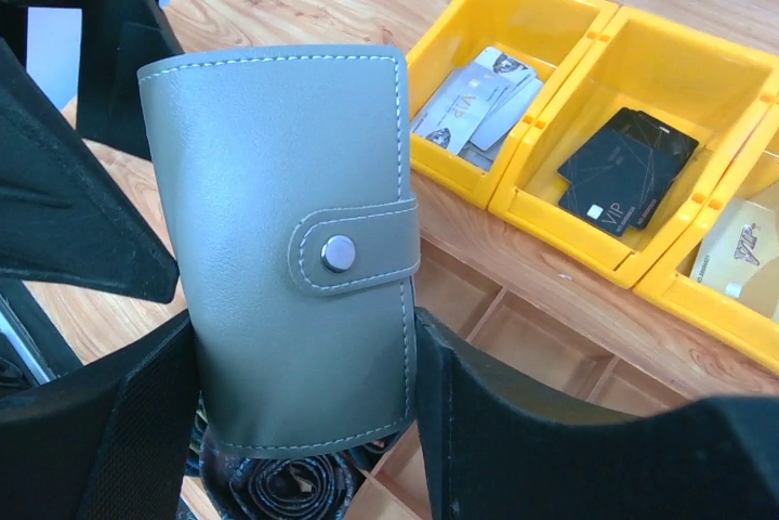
[request] How wide does the grey card holder measure?
(1) 2.4 inches (2) 4.3 inches (3) 1.4 inches
[reply] (1)
[request] How long is the grey card holder, measured along its longest visible side?
(1) 1.8 inches (2) 0.8 inches (3) 3.9 inches
[reply] (3)
[request] Report the depth value at the grey card holder.
(1) 1.1 inches (2) 8.9 inches (3) 2.1 inches (4) 4.4 inches
[reply] (4)
